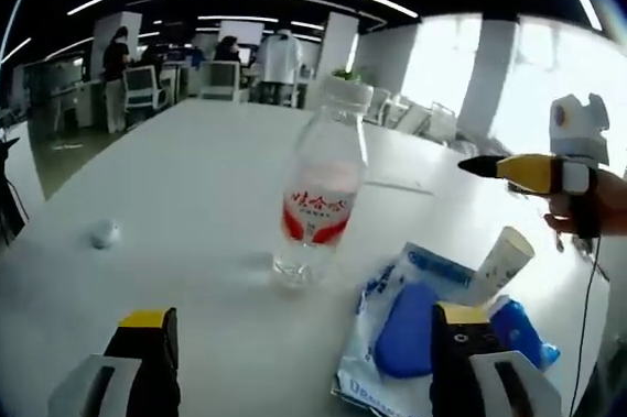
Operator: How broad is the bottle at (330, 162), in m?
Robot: It's about 0.04 meters across.
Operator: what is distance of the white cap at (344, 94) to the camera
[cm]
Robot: I'd say 12 centimeters.
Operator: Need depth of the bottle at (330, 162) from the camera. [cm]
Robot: It's about 14 centimeters away.
